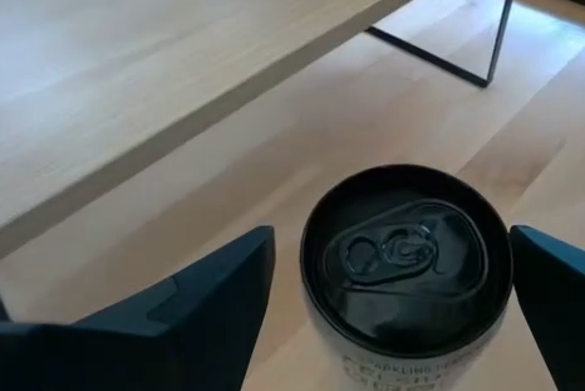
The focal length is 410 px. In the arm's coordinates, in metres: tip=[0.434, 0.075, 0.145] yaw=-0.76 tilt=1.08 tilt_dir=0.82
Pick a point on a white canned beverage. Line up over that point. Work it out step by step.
White canned beverage: at (406, 257)
Where the gripper would land: (387, 242)
Error right in the picture ≈ 0.005 m
Error up in the picture ≈ -0.006 m
Picture right, in the arm's axes = (cos(yaw), sin(yaw)) = (cos(-0.76), sin(-0.76)) = (0.725, -0.689)
Picture up, in the arm's axes = (-sin(yaw), cos(yaw)) = (0.689, 0.725)
Move = error right × picture right + error up × picture up = 0.005 × (0.725, -0.689) + (-0.006) × (0.689, 0.725) = (-0.001, -0.008) m
New position = tip + move = (0.434, 0.075) + (-0.001, -0.008) = (0.433, 0.067) m
Length of the move = √((-0.001)² + (-0.008)²) = 0.008 m
Lined up already (within 0.02 m)? 0.008 < 0.02, so yes
